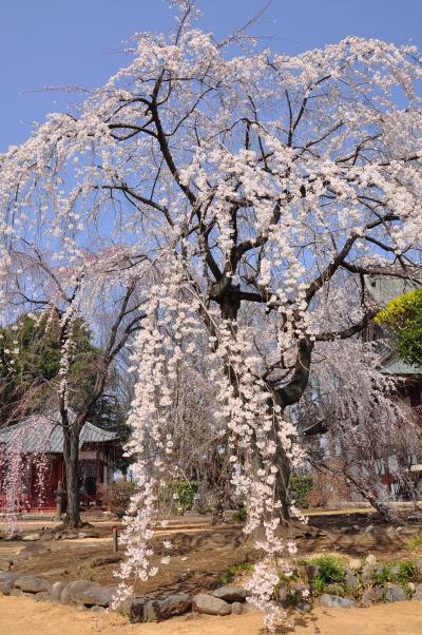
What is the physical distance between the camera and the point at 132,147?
9008 mm

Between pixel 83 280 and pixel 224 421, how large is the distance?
3.42m

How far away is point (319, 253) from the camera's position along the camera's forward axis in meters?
6.69

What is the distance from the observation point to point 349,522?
11539 millimetres

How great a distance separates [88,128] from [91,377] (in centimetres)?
991

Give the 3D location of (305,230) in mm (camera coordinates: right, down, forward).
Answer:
(1038, -957, 6750)

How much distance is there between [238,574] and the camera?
631cm

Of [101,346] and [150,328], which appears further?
[101,346]

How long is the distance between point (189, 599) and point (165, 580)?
30.2 inches

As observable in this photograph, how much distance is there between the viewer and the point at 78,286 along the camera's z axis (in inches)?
425

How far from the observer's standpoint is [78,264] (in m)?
9.21

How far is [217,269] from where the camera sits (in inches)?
323

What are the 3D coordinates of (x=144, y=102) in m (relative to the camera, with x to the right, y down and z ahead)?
(-0.83, -2.65, 7.57)

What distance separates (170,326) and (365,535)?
3920 mm

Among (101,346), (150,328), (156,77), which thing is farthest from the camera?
(101,346)

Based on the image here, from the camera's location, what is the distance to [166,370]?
8.51m

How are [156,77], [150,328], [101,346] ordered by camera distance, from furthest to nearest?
[101,346], [156,77], [150,328]

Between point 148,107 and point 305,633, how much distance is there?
626cm

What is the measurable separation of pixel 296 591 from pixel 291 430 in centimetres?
149

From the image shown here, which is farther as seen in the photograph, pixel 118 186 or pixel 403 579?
pixel 118 186

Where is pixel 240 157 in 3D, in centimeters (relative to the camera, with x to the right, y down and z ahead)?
(31, -172, 660)

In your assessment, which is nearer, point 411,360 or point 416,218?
point 416,218

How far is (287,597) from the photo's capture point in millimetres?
5605
